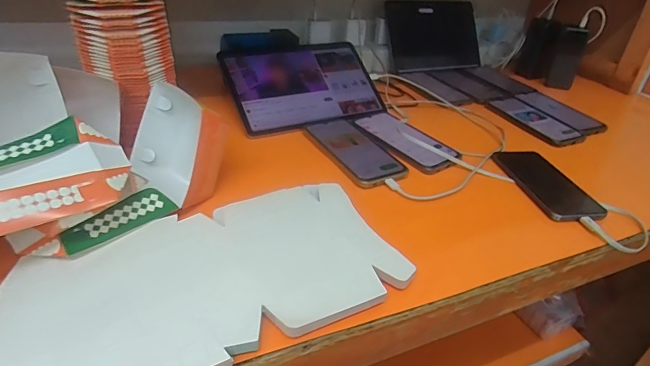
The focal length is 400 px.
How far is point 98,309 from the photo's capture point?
0.324 meters

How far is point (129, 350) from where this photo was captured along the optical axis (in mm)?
299

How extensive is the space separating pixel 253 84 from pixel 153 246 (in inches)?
13.04

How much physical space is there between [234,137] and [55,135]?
0.244m

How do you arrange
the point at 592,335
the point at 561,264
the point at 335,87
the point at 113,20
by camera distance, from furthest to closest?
the point at 592,335 → the point at 335,87 → the point at 113,20 → the point at 561,264

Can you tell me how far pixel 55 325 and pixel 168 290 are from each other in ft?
0.258

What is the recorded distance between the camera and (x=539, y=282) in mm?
429

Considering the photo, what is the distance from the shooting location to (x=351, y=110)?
66.5cm

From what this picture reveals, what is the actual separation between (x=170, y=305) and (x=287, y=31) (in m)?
0.630

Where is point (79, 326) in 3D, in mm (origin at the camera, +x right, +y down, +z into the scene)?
(-183, 107, 309)

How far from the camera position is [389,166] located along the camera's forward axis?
1.777 ft

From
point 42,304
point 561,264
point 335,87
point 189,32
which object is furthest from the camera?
point 189,32

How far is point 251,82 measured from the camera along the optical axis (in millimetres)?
634

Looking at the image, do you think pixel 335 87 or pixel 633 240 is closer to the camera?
pixel 633 240

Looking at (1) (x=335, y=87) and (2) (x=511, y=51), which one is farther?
(2) (x=511, y=51)

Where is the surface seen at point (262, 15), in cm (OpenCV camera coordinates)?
(-12.5, -33.5, 81.5)

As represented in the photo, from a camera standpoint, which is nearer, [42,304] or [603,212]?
[42,304]

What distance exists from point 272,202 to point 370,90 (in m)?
0.333

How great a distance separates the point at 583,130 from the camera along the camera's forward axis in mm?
677

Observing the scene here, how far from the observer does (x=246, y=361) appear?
309mm

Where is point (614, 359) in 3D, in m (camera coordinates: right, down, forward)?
(0.740, 0.450, 1.001)

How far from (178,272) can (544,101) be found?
2.358 feet

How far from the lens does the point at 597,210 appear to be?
0.495 meters
